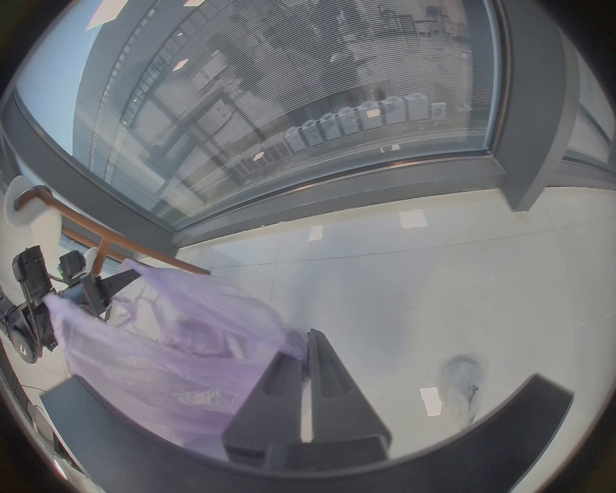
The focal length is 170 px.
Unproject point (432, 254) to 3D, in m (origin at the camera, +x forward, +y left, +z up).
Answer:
(0.300, -0.263, -0.014)

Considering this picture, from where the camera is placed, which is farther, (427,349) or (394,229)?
(394,229)

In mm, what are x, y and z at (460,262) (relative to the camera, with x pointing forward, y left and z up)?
(265, -315, -30)

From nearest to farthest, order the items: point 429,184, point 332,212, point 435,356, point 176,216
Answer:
point 435,356 < point 429,184 < point 332,212 < point 176,216

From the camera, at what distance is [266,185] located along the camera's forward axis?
0.503 meters

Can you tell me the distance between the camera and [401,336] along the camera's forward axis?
267 millimetres

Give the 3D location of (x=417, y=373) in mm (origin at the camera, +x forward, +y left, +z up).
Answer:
(222, -201, -229)

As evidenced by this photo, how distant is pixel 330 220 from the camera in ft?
1.446

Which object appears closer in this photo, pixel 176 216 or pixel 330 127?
pixel 330 127

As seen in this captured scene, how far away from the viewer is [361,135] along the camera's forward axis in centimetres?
32.5

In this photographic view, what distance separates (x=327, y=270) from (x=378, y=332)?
17.6 centimetres

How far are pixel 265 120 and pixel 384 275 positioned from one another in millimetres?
430

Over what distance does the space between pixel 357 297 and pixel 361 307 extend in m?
0.022

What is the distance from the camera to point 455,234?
0.288 meters

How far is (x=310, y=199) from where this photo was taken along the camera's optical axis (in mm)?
433

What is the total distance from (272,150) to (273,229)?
0.775 ft

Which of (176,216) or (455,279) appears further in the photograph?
(176,216)

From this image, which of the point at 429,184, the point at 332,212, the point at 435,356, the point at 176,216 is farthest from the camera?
the point at 176,216

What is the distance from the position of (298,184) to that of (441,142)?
1.302 feet

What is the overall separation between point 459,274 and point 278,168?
508 mm

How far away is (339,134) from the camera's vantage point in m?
0.331

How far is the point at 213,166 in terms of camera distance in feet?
1.437

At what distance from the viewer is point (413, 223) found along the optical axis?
33.9 centimetres
